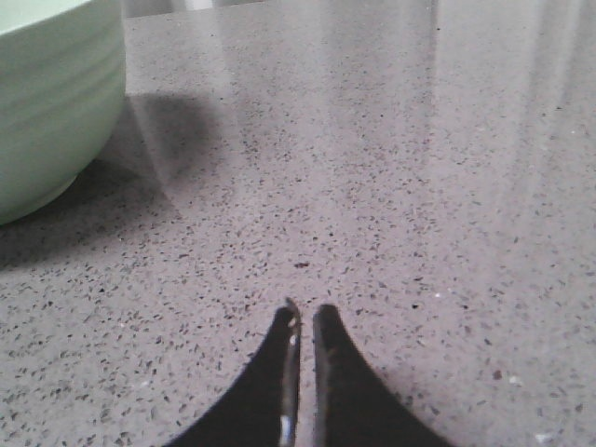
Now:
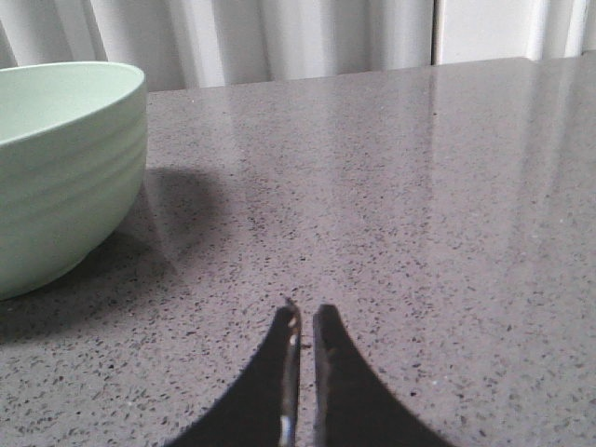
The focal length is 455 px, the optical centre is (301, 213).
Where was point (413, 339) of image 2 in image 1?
[415, 254]
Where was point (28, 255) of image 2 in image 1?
[3, 178]
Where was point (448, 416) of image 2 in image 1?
[451, 327]
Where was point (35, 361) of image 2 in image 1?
[23, 288]
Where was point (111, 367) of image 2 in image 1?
[101, 291]
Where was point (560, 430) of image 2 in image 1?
[569, 338]
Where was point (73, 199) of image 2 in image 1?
[45, 116]
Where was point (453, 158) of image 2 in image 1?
[457, 73]
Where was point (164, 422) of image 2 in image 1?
[158, 341]
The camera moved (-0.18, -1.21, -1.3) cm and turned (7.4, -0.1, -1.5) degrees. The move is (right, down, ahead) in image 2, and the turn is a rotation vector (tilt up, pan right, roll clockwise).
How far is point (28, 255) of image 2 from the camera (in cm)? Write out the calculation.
Same point in image 1: (3, 178)
Lens distortion: small
With the camera's turn undone = (3, 178) rotated by (-7.4, 0.1, 1.5) degrees = (5, 229)
Shift in y = 229 − 255 = -26 px
Pixels from centre = 229 − 213 = 16 px
Depth = (focal length × move down − pixels from centre × move ahead) ÷ shift = (455 × (-1.21) − 16 × (-1.3)) ÷ (-26) = (-550.55 − (-20.8)) ÷ (-26) = -529.75 ÷ (-26) = 20.4 cm
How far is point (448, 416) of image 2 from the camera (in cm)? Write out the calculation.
Same point in image 1: (451, 327)
Lens distortion: small
With the camera's turn undone = (451, 327) rotated by (-7.4, 0.1, 1.5) degrees = (454, 396)
Shift in y = 396 − 416 = -20 px
Pixels from centre = 396 − 213 = 183 px
Depth = (focal length × move down − pixels from centre × move ahead) ÷ shift = (455 × (-1.21) − 183 × (-1.3)) ÷ (-20) = (-550.55 − (-237.9)) ÷ (-20) = -312.65 ÷ (-20) = 15.6 cm
